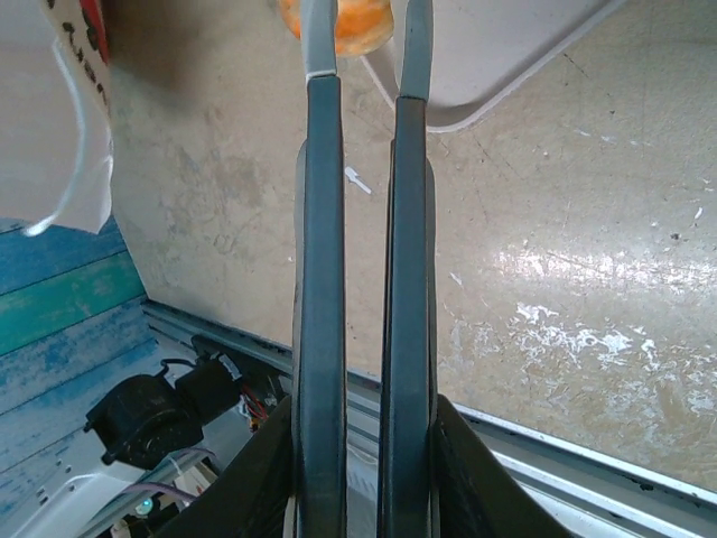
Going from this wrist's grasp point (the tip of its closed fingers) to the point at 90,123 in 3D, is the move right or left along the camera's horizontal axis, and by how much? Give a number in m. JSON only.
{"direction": "left", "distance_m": 0.154}

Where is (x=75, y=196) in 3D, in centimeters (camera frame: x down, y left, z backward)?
(-4.2, 17.1, -26.3)

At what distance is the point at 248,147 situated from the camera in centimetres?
32.9

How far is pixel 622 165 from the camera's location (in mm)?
160

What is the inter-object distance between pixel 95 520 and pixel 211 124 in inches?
27.66

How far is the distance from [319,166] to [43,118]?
0.757ft

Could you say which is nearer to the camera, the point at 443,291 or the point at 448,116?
the point at 448,116

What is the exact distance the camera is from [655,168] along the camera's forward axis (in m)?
0.153

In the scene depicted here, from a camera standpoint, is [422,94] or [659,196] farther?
[659,196]

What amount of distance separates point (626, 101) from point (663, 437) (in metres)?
0.144

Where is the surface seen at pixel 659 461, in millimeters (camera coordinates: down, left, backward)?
(88, -136, -197)

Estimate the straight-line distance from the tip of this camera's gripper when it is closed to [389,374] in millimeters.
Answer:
23

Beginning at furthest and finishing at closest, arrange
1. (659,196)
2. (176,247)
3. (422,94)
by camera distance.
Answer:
(176,247) > (659,196) > (422,94)

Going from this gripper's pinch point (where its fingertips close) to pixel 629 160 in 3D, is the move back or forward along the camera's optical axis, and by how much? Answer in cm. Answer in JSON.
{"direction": "forward", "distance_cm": 6.3}

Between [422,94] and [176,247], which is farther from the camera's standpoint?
[176,247]

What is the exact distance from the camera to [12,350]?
2.073 feet

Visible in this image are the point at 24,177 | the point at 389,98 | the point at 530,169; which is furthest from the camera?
the point at 24,177

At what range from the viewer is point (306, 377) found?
7.4 centimetres

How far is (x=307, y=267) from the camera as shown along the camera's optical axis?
79mm

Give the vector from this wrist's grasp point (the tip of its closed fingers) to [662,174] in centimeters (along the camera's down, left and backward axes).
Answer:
(-6.5, -10.5, -5.7)

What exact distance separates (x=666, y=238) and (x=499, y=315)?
8.7 cm

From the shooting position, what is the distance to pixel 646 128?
15.1cm

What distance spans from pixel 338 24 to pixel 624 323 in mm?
165

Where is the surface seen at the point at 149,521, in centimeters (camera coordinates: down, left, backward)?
(65.1, 53.4, -110.9)

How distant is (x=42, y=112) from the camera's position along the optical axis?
0.764 feet

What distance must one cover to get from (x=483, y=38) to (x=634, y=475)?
0.217 metres

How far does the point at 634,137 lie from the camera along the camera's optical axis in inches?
6.07
